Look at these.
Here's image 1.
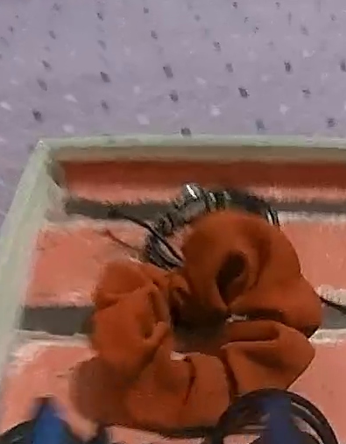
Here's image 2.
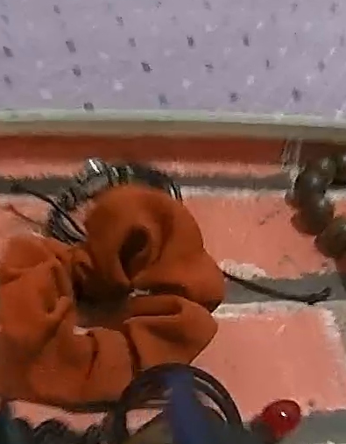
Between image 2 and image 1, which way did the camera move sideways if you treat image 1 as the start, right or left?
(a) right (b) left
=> (a) right
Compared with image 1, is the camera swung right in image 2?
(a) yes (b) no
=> (a) yes
